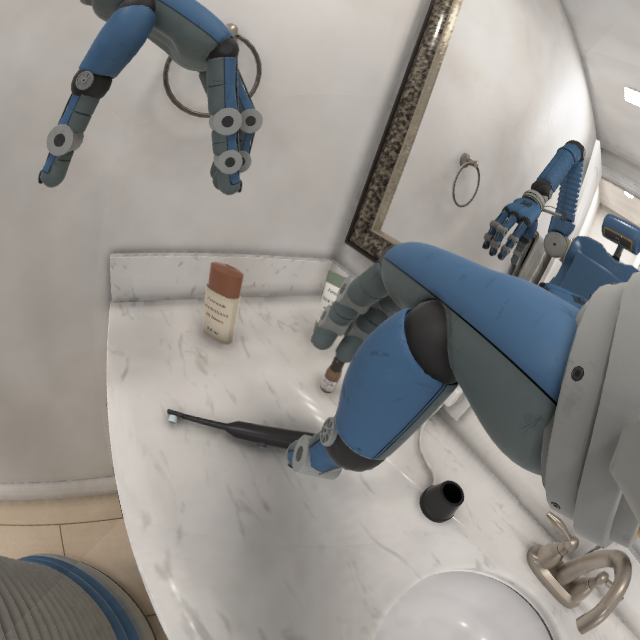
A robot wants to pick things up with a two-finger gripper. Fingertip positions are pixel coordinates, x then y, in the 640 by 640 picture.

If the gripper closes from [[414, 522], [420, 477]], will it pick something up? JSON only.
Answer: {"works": false, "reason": "slips"}

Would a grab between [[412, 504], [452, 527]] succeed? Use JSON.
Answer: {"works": false, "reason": "slips"}

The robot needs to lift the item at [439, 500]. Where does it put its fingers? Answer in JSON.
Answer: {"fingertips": [[419, 491], [456, 515]]}

